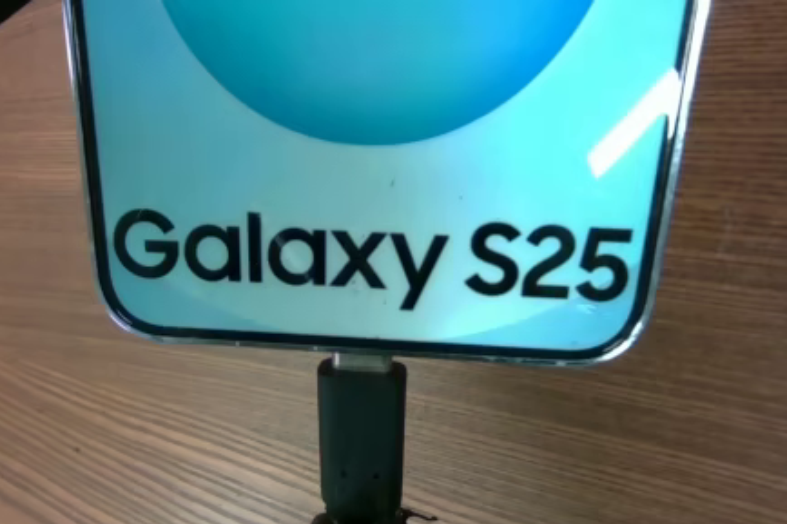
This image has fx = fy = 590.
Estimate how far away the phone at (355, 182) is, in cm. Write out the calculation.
Physical span ~ 6.8 cm
Endpoints: (86, 182), (673, 182)
Apparent span = 673 - 86 = 587 px
Distance from the camera = focal length * physical span / apparent span = 590 * 6.8 / 587 = 6.8 cm
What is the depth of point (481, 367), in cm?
25.6
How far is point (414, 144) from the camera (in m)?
0.07
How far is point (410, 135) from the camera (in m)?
0.07
